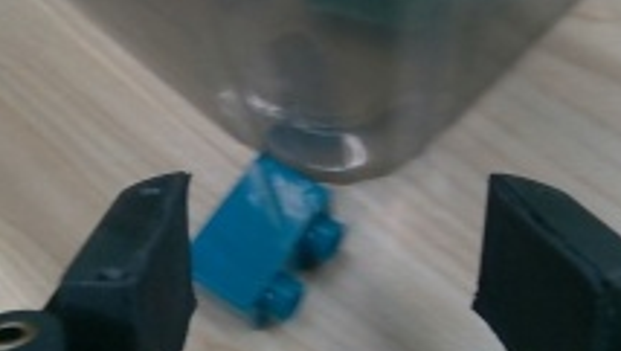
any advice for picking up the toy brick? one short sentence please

grip it by its flat opposite sides and keep clear of the clear container next to it.

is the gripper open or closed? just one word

open

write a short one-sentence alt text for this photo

a blue toy brick lies on a wood-grain surface beside a clear container, with dark gripper fingers on either side.

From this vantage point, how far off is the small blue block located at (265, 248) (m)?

0.129 metres from the camera.

